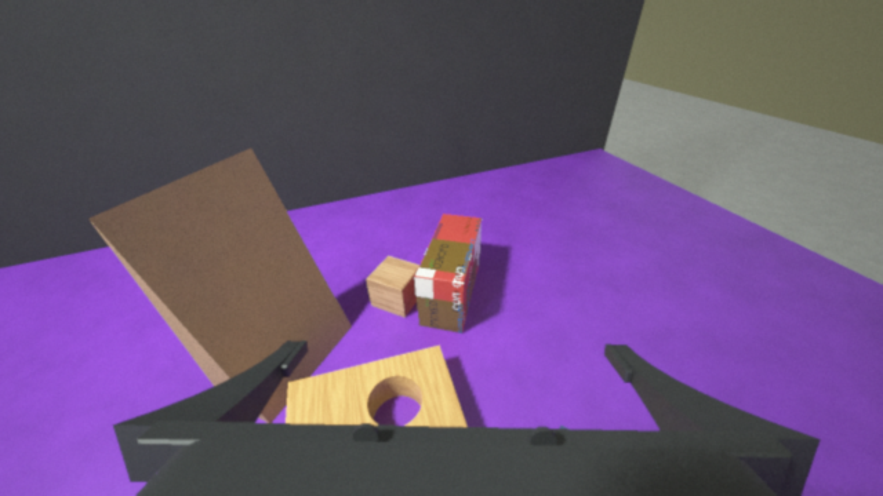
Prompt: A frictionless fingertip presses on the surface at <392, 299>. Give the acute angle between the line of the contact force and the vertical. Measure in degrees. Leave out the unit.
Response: 90

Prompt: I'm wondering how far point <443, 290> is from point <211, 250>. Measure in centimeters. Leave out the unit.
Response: 19

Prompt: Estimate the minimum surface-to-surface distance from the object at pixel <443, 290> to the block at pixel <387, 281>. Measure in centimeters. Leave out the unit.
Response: 1

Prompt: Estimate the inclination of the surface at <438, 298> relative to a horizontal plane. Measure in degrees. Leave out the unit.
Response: 90

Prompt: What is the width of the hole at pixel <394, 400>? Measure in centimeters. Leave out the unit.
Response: 4

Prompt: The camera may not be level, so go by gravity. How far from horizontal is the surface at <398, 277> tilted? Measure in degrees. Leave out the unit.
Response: 0

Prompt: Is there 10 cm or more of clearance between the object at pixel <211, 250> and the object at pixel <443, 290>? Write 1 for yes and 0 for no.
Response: 0

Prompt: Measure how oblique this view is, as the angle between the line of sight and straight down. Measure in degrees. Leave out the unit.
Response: 53

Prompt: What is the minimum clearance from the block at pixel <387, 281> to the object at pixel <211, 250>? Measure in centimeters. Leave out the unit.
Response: 3

